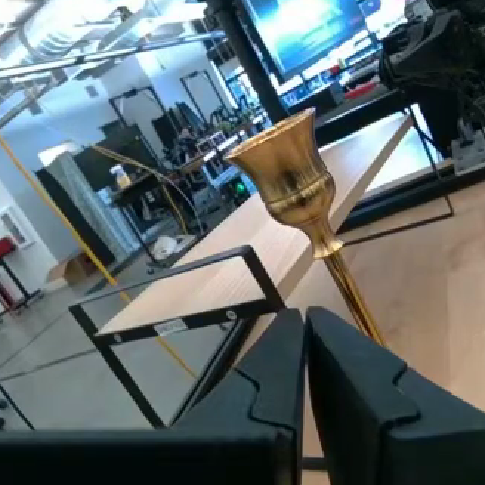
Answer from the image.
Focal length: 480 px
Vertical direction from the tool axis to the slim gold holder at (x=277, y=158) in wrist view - up
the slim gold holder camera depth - 148 mm
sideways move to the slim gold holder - 3 mm left
